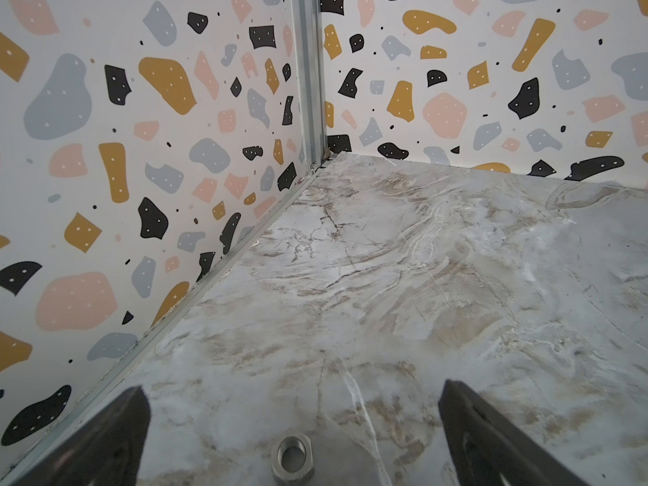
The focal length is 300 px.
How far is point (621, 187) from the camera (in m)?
0.372
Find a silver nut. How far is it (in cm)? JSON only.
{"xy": [284, 464], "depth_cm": 17.1}
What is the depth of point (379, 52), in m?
0.424
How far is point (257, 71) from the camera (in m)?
0.392
